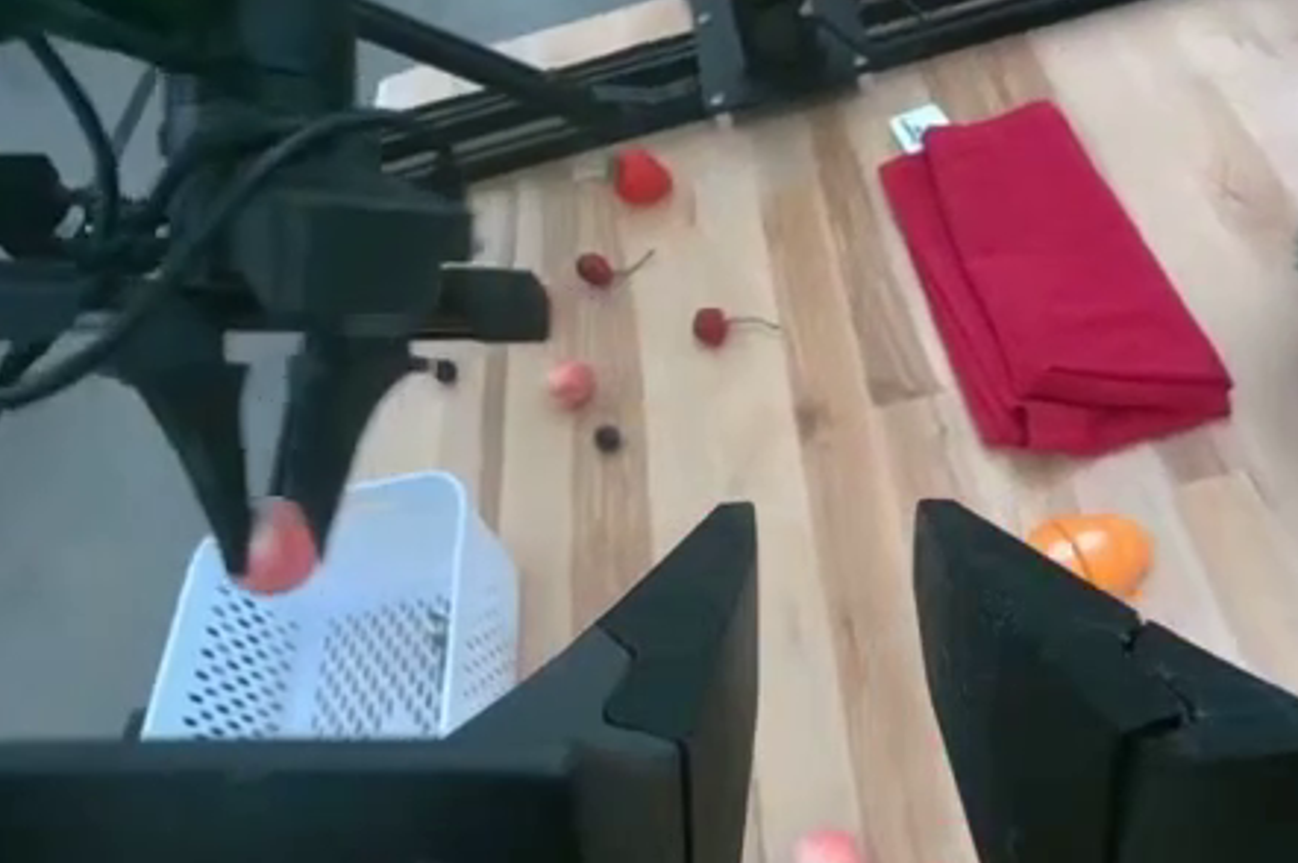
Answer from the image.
(1) Which direction, right or left, must x grow across the image so that the white tupperware gets a smaller x than the orange fruit located at (1093, 553)?
Solution: right
(2) Would a robot be mistaken if it reported that the orange fruit located at (1093, 553) appears left of the white tupperware in the camera image?
Solution: yes
